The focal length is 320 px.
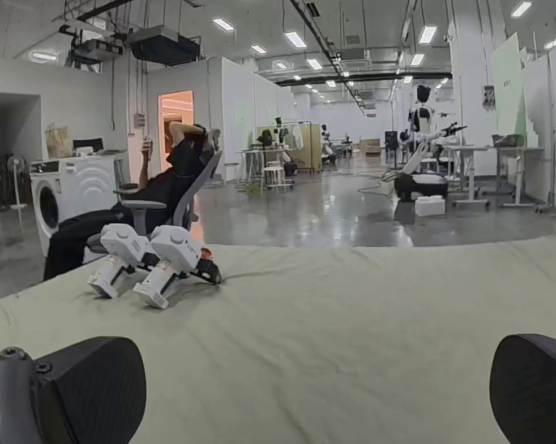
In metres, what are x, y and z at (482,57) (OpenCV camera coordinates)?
(3.700, -2.965, 4.508)

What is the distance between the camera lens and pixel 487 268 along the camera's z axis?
0.722m

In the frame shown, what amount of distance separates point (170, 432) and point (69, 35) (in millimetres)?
8147

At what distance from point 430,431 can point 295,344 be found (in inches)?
10.97

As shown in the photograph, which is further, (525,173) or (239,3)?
(239,3)

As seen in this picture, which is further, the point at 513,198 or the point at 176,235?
the point at 513,198

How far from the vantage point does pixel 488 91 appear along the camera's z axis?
4553 millimetres

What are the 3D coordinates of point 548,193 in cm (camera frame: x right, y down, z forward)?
(297.7, -23.2, 269.4)

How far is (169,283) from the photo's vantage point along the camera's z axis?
76.1cm

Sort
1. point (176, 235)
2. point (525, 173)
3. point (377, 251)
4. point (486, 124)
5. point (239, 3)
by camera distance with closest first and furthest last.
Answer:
point (176, 235), point (377, 251), point (525, 173), point (486, 124), point (239, 3)

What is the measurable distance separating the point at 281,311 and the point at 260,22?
7.909 meters

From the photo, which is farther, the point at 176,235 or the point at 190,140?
the point at 190,140

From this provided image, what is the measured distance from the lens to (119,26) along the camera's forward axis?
234.51 inches

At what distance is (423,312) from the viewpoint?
1.934ft

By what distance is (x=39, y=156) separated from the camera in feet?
18.150

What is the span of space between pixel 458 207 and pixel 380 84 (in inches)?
173.19

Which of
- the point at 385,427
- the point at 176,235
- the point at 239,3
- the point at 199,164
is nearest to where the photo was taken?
the point at 385,427

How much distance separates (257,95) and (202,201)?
3.190m

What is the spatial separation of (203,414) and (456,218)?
324.0cm

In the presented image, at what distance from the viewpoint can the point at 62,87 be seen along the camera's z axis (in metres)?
5.689

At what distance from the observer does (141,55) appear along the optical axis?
615.8 centimetres

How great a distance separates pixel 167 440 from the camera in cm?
33.6

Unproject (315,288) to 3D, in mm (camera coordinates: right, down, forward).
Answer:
(87, 162, 768)
